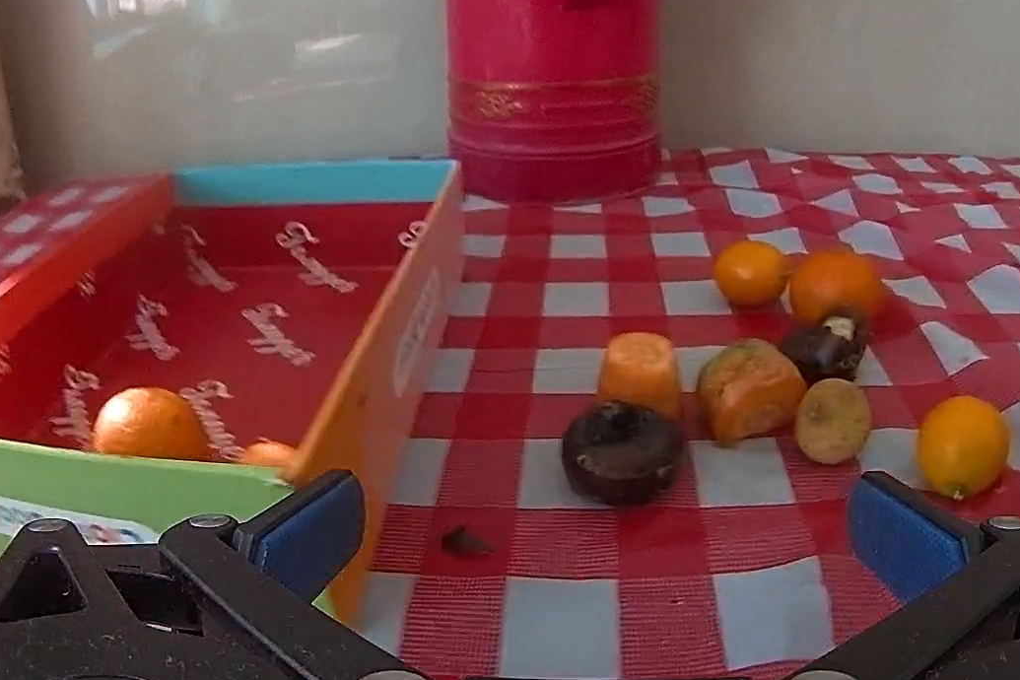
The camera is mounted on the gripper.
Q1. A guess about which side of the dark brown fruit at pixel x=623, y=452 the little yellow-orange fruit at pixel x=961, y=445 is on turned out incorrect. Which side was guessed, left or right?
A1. left

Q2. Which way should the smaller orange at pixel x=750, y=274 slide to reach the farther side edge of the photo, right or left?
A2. left

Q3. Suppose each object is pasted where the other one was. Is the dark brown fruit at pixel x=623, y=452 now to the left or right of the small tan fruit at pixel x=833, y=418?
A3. right

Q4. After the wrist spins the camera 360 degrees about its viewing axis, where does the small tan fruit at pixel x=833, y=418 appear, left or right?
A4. right

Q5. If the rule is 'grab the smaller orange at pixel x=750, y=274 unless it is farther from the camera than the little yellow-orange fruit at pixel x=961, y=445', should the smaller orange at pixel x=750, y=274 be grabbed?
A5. no

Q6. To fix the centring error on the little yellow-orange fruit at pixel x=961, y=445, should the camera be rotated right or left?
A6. right

